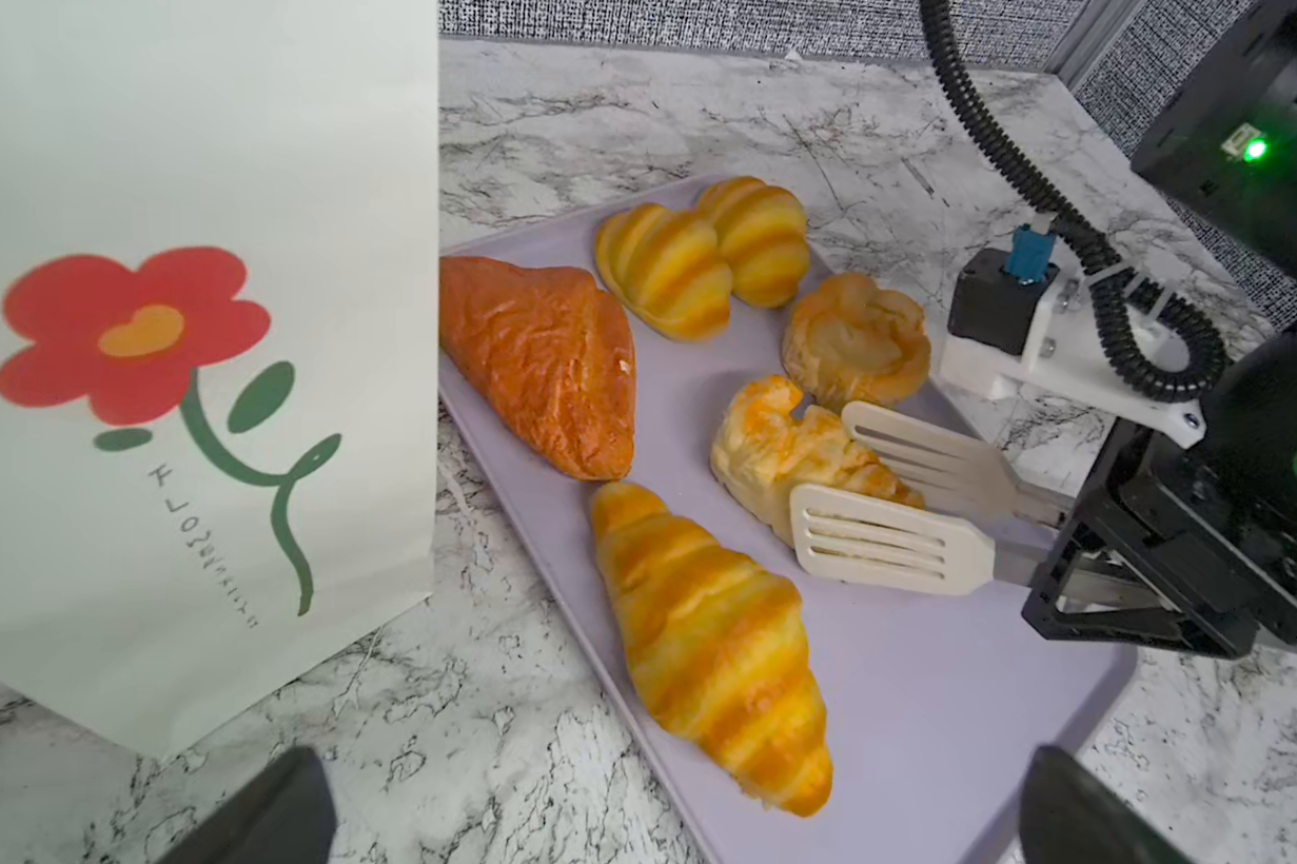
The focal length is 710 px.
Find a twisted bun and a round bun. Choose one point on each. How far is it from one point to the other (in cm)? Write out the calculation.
Twisted bun: pixel (772, 438), depth ≈ 35.1 cm
Round bun: pixel (857, 338), depth ≈ 39.1 cm
Offset in the image plane ≈ 7.2 cm
Depth offset = 39.1 - 35.1 = 4.0 cm
Distance = sqrt(offset in the image plane^2 + depth offset^2) = sqrt(7.2^2 + 4.0^2) = 8.2 cm
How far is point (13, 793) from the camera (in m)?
0.238
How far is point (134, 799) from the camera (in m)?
0.246
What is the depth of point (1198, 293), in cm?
61.5
